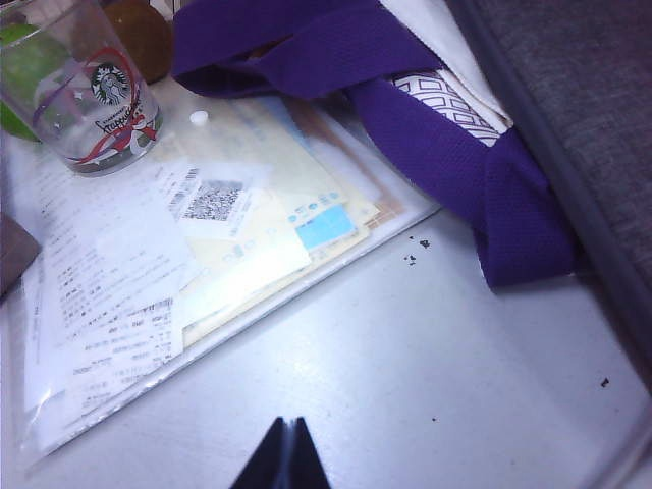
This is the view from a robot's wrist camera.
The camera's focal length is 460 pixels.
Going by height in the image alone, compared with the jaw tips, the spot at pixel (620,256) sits higher.
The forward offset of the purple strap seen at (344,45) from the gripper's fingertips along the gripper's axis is 17.8 cm.
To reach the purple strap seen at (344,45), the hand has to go right.
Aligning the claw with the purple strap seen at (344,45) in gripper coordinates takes 1.1 cm to the right and 4.6 cm up.
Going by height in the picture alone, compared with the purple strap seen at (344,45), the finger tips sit lower.
